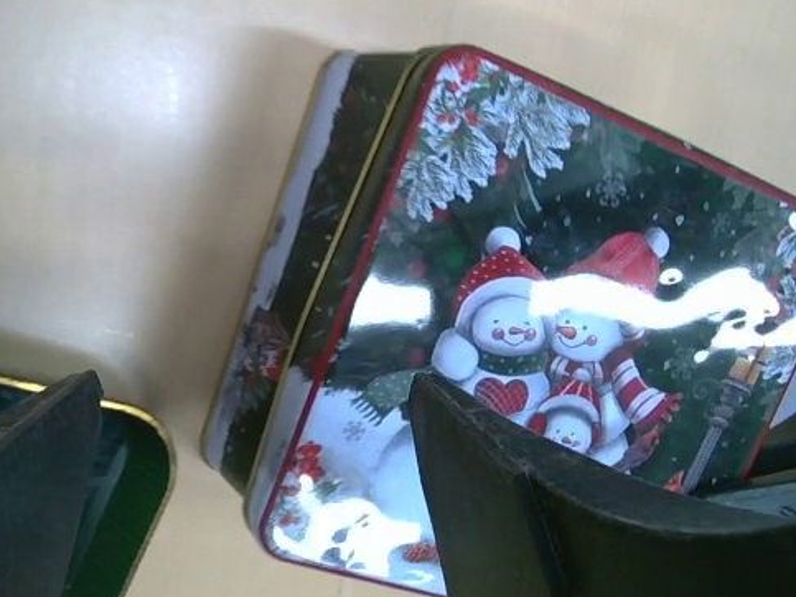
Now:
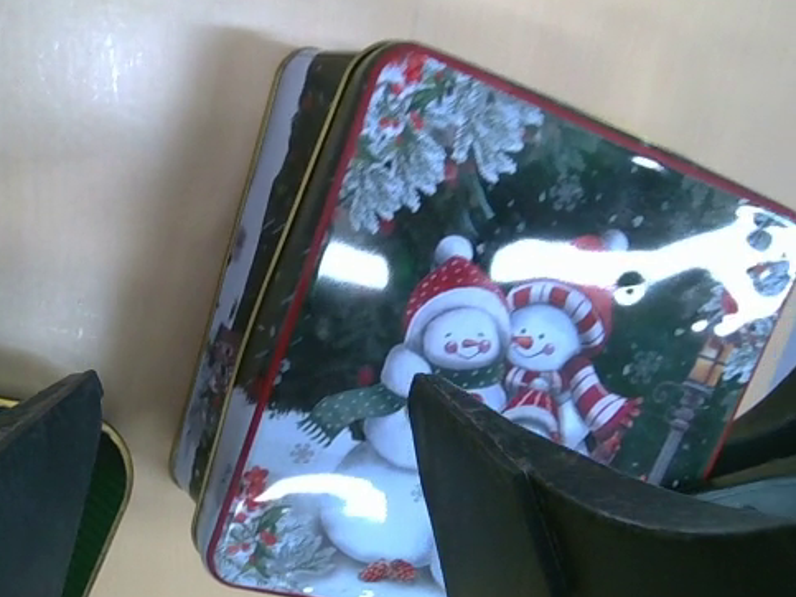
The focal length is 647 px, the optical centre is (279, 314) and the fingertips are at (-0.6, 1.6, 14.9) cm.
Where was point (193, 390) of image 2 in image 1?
[227, 370]
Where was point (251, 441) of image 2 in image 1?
[306, 416]
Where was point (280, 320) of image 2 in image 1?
[338, 302]
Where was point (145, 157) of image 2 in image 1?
[190, 151]
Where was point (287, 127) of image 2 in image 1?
[329, 122]
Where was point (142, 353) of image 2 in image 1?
[179, 337]
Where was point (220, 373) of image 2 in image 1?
[255, 352]
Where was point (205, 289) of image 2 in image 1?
[241, 275]
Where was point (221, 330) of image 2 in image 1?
[258, 312]
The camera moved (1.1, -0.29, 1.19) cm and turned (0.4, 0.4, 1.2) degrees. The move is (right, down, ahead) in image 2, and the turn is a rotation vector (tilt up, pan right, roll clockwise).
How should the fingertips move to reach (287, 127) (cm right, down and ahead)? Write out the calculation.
In image 1: (329, 122)
Lens distortion: small
Without the rotation = (329, 122) rotated by (-0.4, -0.4, -1.2) degrees = (320, 126)
Parallax in x = 320 - 287 = 33 px
Pixels from centre = 320 - 279 = 41 px
Depth = (focal length × move right - pixels from centre × move ahead) / parallax = (647 × 1.1 - 41 × 1.19) / 33 = (711.7 - 48.79) / 33 = 662.91 / 33 = 20.1 cm
Right of the camera = (x - centre x) × depth / focal length = (287 - 279) × 20.1 / 647 = 0.2 cm
Down from the camera = (y - centre y) × depth / focal length = (127 - 314) × 20.1 / 647 = -5.8 cm
From the fingertips = (right, down, depth) - fingertips = (0.2, -5.8, 20.1) - (-0.6, 1.6, 14.9) = (0.8, -7.4, 5.2) cm
Would closing now pinch that exact spot? no
